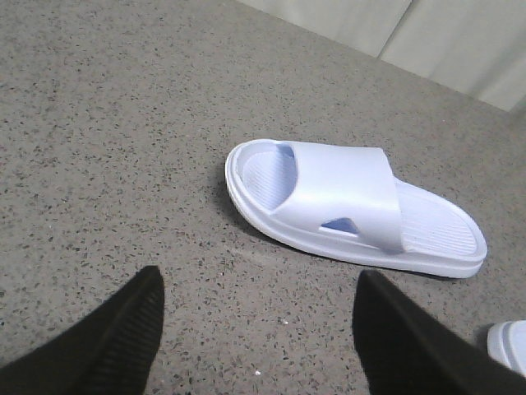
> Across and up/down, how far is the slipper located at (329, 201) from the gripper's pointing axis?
right: 49 millimetres; down: 40 millimetres
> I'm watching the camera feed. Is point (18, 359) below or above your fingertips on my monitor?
below
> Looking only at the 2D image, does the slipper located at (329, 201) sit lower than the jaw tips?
no
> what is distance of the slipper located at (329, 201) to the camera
282 millimetres
